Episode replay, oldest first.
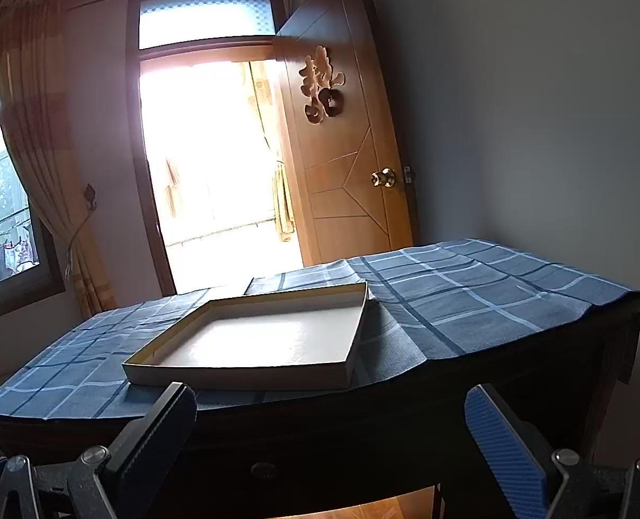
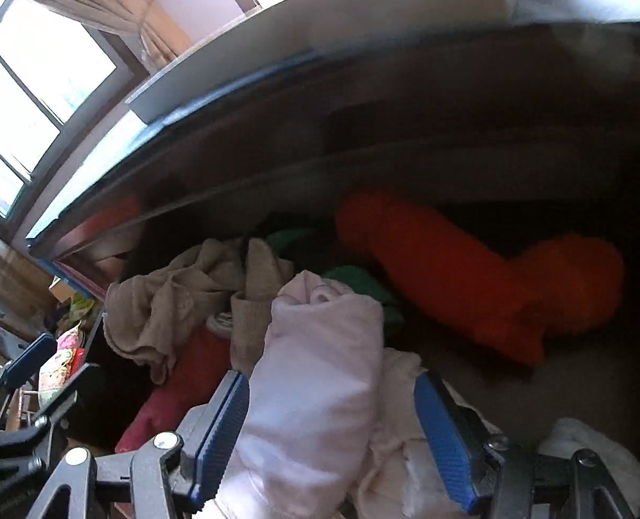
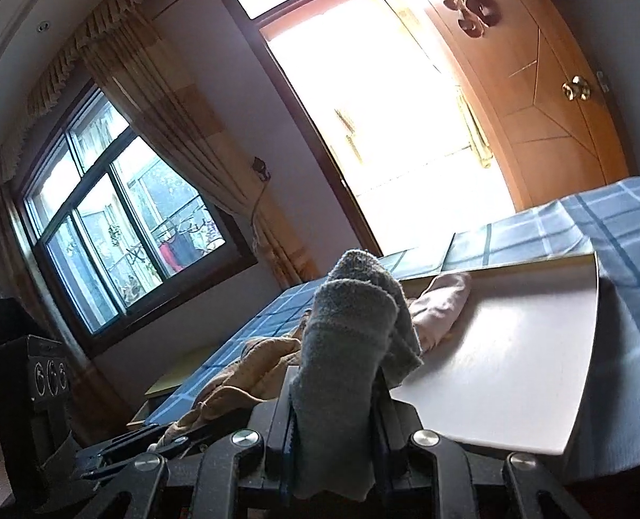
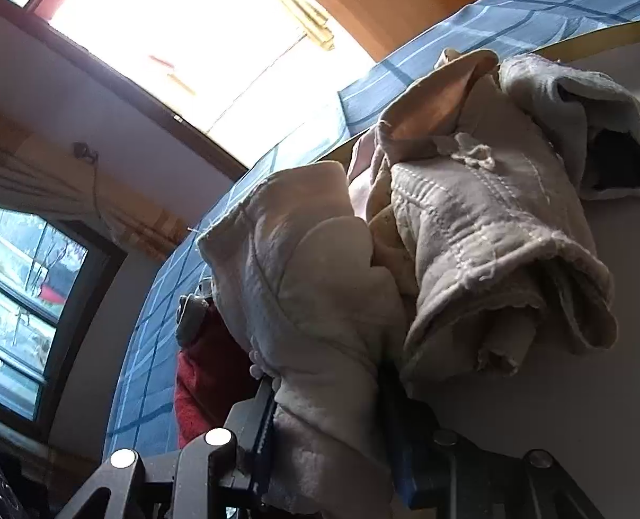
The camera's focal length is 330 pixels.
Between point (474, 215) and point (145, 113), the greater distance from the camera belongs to point (145, 113).
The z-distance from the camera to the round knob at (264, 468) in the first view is 26.3 cm.
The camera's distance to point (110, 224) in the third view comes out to 195.4 cm.
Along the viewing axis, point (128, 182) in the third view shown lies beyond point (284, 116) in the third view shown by 41.3 cm.
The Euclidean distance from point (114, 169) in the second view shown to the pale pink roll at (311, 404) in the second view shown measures 21.5 cm.
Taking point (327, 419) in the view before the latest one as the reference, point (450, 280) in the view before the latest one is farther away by 32.7 cm.
